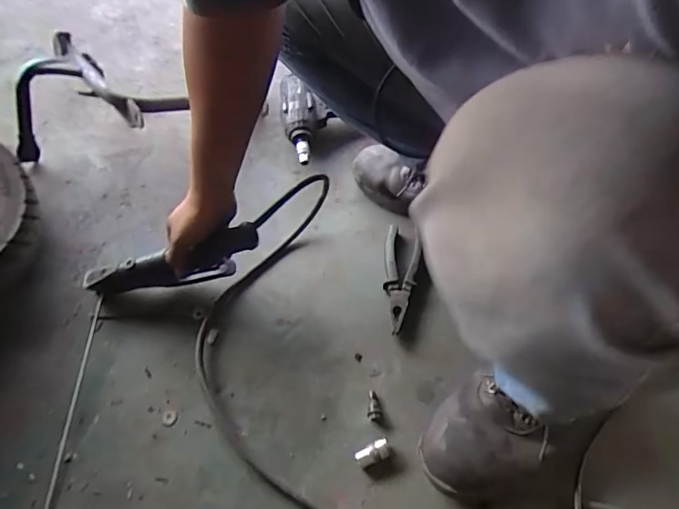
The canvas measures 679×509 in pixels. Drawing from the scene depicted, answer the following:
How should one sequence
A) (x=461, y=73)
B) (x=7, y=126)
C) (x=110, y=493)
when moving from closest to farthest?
(x=461, y=73) → (x=110, y=493) → (x=7, y=126)

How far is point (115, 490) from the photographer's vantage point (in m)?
0.525

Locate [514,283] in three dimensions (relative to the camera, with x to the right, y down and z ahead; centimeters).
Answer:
(6.6, 1.1, 17.6)

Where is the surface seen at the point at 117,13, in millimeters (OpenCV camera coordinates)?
(-531, -580, 1122)

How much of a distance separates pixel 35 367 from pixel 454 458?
57.2cm

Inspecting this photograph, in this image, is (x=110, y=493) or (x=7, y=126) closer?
(x=110, y=493)

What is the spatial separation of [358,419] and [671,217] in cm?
45.8

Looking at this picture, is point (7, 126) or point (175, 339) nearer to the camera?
point (175, 339)

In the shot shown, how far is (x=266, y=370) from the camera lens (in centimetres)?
60.3

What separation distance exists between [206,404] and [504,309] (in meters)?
0.480

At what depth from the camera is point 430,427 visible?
50.3 centimetres

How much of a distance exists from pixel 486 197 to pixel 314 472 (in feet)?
1.476

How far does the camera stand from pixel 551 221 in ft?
0.529

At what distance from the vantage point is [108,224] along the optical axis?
73.9 centimetres

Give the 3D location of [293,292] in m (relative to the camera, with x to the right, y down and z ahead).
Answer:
(-0.065, 0.054, 0.667)

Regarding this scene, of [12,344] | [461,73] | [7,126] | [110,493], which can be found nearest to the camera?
[461,73]

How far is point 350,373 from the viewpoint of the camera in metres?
0.592

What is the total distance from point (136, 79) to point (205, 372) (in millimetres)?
680

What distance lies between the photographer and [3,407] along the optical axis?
64.0 centimetres

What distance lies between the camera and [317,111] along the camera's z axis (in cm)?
80.7

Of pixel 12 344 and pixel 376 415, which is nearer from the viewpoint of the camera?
pixel 376 415

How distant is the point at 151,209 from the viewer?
0.768m

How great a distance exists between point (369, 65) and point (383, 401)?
389mm
